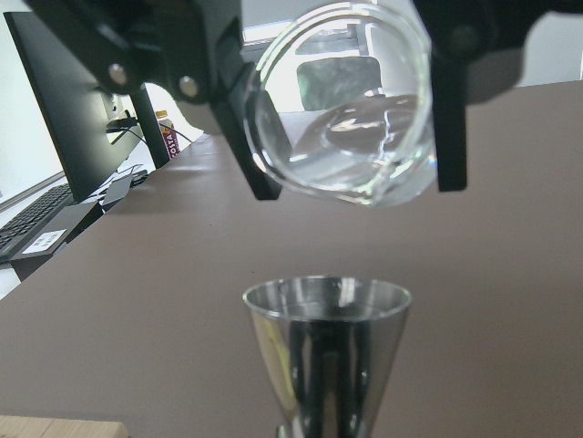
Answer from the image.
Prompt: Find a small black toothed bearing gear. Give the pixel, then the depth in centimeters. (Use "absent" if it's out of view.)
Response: absent

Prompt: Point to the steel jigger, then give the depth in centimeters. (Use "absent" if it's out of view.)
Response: (x=326, y=347), 10.2 cm

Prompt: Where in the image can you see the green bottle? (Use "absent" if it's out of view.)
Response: absent

